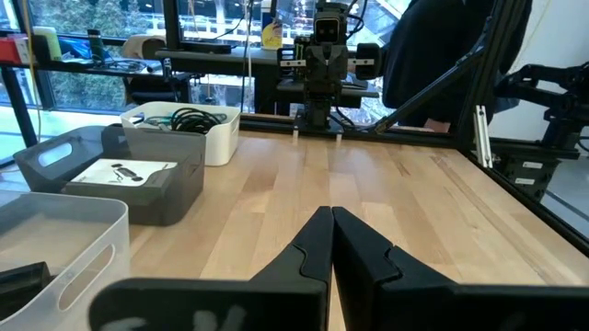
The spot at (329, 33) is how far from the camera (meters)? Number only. 0.541
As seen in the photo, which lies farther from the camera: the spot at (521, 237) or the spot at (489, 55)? spot at (489, 55)
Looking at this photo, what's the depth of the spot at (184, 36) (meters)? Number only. 1.137
